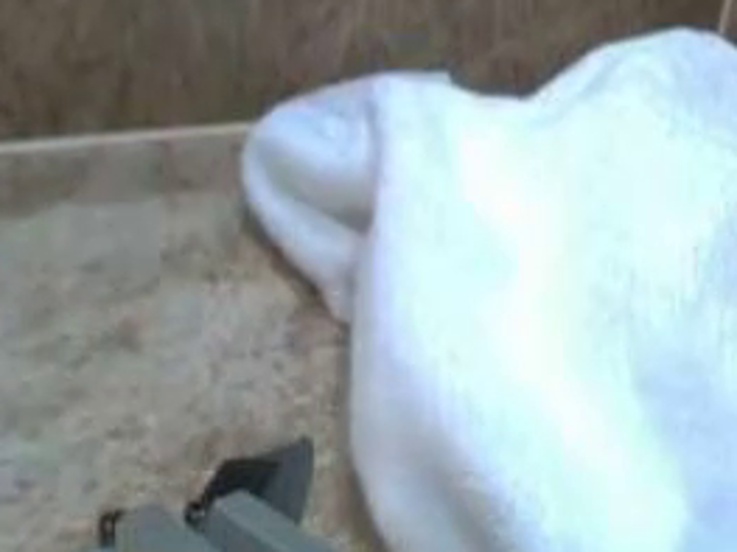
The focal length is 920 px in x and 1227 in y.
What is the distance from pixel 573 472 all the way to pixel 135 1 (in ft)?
0.839

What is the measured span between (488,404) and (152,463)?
95 millimetres

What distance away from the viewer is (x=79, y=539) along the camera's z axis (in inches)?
9.66

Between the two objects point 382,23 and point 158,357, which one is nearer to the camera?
point 158,357

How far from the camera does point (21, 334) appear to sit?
302 millimetres

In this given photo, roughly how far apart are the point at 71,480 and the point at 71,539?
0.017 metres

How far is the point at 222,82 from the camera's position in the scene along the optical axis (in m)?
0.436

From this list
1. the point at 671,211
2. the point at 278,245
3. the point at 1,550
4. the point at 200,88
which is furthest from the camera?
the point at 200,88

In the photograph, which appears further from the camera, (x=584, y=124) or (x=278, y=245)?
(x=278, y=245)

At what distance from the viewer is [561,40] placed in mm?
565

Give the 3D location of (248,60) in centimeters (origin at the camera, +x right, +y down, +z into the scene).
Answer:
(-5.5, -7.7, 43.9)

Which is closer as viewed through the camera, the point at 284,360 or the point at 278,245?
the point at 284,360

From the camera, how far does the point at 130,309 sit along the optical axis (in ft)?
1.058

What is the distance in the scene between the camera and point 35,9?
0.378m

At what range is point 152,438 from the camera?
277 millimetres

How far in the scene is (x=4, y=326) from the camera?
11.96 inches

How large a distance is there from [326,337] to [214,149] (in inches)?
4.88

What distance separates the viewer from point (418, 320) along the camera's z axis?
0.271 m

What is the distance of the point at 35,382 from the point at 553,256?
6.15 inches

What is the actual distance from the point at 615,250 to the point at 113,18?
0.761 feet

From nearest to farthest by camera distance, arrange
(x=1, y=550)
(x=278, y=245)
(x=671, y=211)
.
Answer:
(x=1, y=550) < (x=671, y=211) < (x=278, y=245)

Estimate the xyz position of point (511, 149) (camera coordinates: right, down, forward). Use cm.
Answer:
(5.0, -3.3, 31.2)

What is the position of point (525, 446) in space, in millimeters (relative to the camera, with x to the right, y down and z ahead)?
(42, 34, 243)
